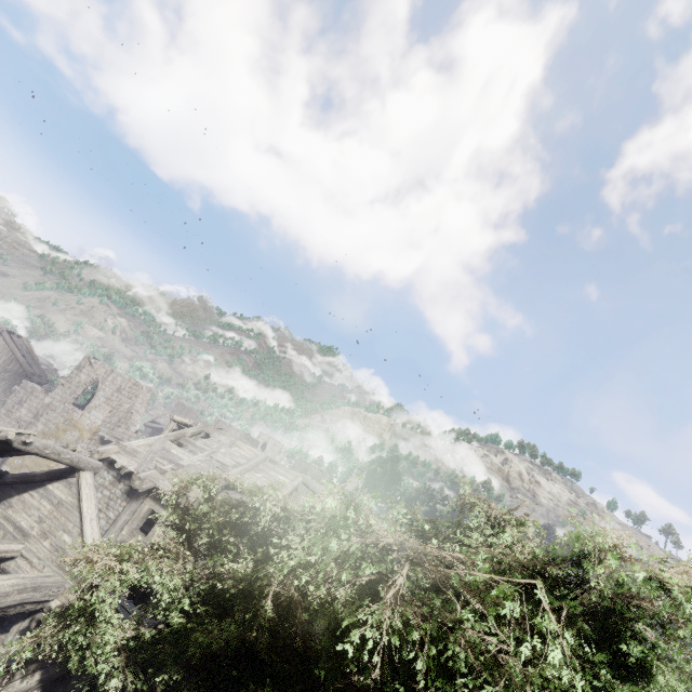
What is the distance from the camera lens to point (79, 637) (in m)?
5.69

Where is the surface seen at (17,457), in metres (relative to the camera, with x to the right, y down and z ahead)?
(-26.75, 9.12, 28.20)

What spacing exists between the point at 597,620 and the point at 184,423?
21.9m

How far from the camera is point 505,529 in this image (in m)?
6.68

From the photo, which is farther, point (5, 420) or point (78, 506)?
point (5, 420)

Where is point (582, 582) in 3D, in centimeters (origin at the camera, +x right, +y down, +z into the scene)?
(250, 250, 366)

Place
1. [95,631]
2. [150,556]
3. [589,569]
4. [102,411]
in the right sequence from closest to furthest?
[589,569] < [95,631] < [150,556] < [102,411]

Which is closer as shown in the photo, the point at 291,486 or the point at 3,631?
the point at 3,631

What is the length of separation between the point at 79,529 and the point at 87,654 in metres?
6.47

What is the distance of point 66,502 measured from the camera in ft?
38.0

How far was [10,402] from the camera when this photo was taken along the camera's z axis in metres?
31.9

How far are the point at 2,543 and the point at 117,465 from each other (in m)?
4.77

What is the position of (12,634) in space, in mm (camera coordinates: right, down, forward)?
(-9588, 8283, 9945)

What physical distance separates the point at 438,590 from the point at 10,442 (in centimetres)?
1182

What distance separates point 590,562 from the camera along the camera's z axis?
11.3ft

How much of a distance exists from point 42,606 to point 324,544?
39.8ft

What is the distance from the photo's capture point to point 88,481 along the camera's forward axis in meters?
11.8

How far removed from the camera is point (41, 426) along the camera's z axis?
29375mm

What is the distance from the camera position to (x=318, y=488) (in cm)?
1866

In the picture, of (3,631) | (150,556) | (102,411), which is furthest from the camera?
(102,411)

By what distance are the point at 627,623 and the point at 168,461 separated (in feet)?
55.8

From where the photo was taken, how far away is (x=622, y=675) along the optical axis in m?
3.72

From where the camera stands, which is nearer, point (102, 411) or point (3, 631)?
point (3, 631)
